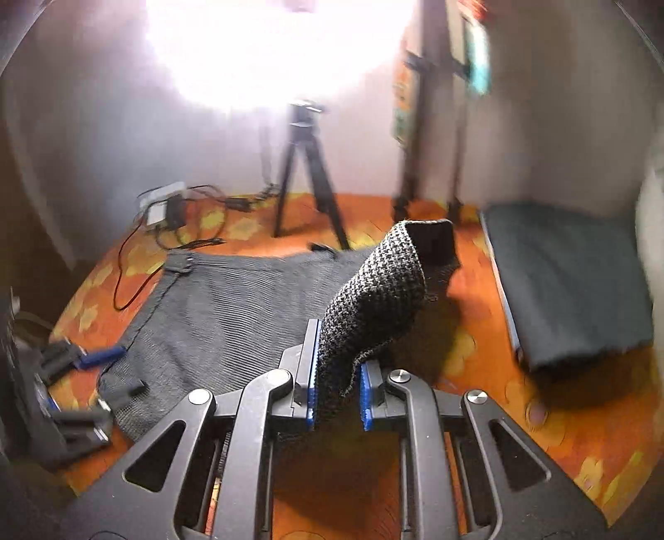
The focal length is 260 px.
Query: Where along the depth axis is the spot at column 439, row 403, counting from the camera, in meters? A rough figure will do. Just the number.
Result: 0.07
Query: Distance of the spot at column 484, row 160 from the lens, in meters? A rough figure will do. Just the number.
Result: 0.34
Query: Work out how much farther the spot at column 447, row 147 lies from the camera than the spot at column 543, row 301 does. Answer in meters. A rough figure will do. Just the number.
Result: 0.17
